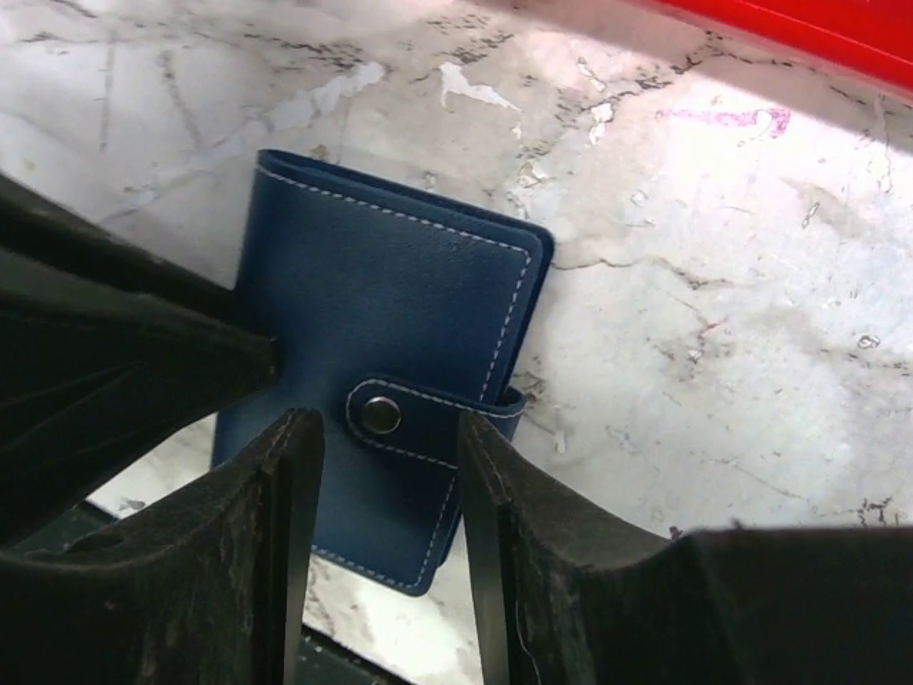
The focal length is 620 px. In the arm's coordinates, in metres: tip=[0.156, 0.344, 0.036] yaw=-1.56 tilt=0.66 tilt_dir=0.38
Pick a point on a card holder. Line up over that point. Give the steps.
Card holder: at (390, 277)
Spot straight below the gripper: (393, 417)
Gap right in the image ≈ -0.001 m
Gap up in the image ≈ 0.034 m
Image right, in the arm's axes = (cos(yaw), sin(yaw)) = (cos(-1.56), sin(-1.56)) = (0.011, -1.000)
Image up, in the arm's axes = (-sin(yaw), cos(yaw)) = (1.000, 0.011)
Move = gap right × image right + gap up × image up = -0.001 × (0.011, -1.000) + 0.034 × (1.000, 0.011) = (0.034, 0.001) m
Goal = tip + move = (0.156, 0.344) + (0.034, 0.001) = (0.190, 0.345) m
Length of the move = √(0.034² + 0.001²) = 0.034 m
Lined up already (within 0.02 m)? 0.034 ≥ 0.02, so no
